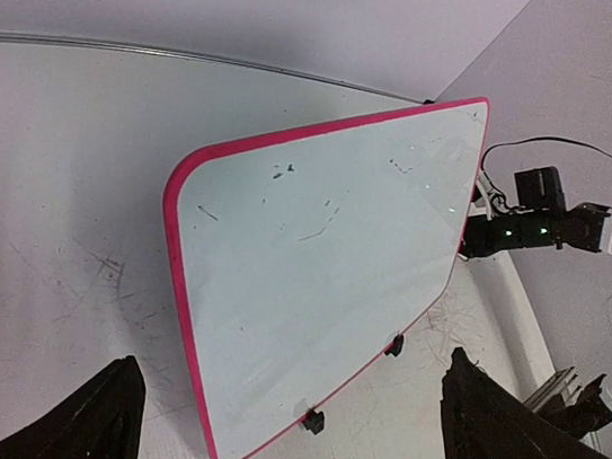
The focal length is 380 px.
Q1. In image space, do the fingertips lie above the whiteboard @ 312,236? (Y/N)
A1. N

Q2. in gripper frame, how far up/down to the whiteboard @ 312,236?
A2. down 4.6 centimetres

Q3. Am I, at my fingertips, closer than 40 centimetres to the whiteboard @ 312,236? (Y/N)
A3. Y

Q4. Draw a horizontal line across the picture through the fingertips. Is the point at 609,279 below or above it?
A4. above

